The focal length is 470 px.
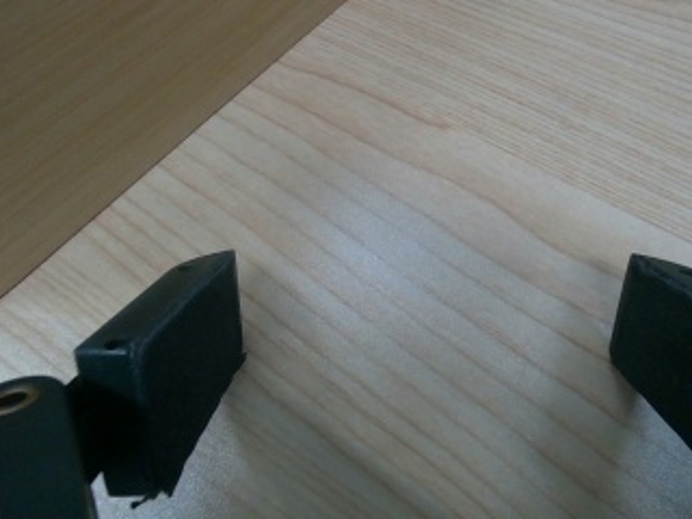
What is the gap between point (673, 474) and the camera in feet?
0.284

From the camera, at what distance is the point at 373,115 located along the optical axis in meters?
0.136

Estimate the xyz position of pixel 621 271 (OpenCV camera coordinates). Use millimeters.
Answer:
(66, 3, 107)

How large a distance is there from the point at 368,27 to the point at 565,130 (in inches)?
2.88

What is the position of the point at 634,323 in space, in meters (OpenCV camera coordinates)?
(0.051, 0.011, 0.079)

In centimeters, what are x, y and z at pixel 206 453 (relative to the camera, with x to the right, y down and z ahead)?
(-2.8, 3.9, 9.7)

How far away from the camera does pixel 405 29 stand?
6.04 inches

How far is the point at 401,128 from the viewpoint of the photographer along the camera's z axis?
133mm

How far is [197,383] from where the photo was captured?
7.6 centimetres

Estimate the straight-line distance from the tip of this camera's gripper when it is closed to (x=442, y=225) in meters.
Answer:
0.018

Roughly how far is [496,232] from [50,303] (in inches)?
4.29

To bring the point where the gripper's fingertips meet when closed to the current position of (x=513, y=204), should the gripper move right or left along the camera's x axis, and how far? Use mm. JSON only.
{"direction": "right", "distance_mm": 26}

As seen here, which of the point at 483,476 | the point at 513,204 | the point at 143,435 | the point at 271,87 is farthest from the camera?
the point at 271,87

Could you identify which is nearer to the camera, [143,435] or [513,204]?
[143,435]

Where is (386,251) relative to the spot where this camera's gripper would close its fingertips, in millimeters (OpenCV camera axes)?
(-7, -8, 4)

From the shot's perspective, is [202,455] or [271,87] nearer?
[202,455]

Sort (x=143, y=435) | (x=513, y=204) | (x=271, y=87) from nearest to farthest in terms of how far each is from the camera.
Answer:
(x=143, y=435) → (x=513, y=204) → (x=271, y=87)

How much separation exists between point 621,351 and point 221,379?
0.079 m

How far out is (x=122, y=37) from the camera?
0.109 m

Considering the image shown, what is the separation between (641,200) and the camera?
0.115 meters

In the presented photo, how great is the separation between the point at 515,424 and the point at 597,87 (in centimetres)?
10.3

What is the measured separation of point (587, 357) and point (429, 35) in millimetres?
111

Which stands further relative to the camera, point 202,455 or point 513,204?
point 513,204

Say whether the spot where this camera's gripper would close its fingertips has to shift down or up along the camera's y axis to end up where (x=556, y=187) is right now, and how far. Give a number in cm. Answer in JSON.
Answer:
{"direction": "up", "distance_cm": 2.5}

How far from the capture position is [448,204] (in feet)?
0.394

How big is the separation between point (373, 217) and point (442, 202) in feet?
0.060

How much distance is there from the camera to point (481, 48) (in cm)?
14.6
